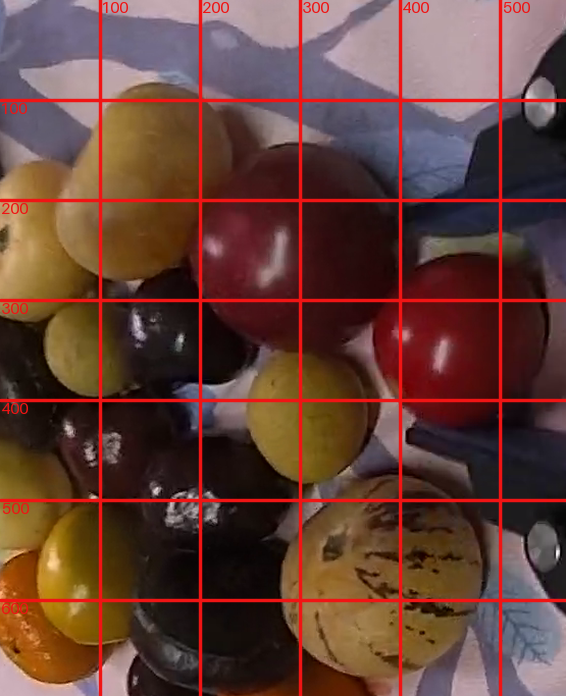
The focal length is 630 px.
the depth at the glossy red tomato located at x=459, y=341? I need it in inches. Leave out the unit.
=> 4.0
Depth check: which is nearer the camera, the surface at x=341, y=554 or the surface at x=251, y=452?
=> surface at x=341, y=554
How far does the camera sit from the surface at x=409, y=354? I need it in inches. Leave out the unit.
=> 4.1
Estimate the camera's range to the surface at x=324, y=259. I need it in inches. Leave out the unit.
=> 4.3
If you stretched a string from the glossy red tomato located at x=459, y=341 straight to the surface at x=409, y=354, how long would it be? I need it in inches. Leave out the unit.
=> 0.4
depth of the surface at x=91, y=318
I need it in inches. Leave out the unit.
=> 6.2
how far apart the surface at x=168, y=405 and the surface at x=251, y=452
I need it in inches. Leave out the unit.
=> 1.4
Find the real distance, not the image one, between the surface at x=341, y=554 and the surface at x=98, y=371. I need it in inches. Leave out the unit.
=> 3.2
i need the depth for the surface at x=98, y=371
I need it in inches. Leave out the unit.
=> 6.2
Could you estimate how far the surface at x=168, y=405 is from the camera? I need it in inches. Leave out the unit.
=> 6.6
